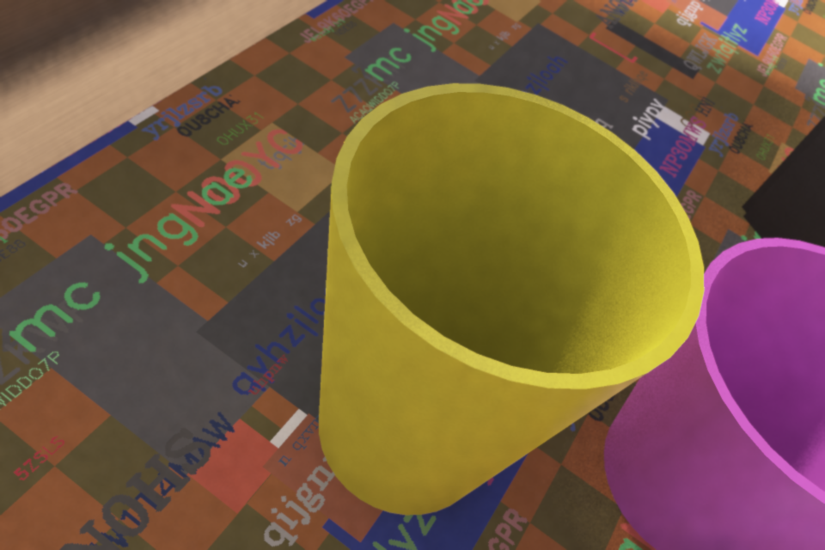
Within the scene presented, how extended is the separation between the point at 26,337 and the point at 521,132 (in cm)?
16.2

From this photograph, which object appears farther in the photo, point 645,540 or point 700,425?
point 645,540

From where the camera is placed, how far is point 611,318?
17.7cm

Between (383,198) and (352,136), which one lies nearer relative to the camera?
(352,136)

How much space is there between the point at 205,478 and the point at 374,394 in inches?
3.23

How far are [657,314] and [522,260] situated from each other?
0.054 metres

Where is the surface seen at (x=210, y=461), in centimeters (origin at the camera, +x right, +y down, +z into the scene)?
(-6.0, 5.5, 21.2)

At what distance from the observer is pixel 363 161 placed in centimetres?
15.7

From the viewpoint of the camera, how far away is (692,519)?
0.662 ft

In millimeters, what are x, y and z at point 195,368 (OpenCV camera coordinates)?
(-69, 30, 228)

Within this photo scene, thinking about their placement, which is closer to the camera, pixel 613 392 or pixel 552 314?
pixel 613 392

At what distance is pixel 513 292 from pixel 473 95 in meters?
0.065

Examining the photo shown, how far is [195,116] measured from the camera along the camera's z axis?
0.959 ft

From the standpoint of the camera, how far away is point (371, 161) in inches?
6.39

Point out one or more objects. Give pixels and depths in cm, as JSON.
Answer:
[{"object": "cup", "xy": [496, 276], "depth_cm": 21.1}]

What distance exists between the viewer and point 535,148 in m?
0.180

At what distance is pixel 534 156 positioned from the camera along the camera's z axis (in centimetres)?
18.2

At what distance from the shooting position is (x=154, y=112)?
0.288 metres
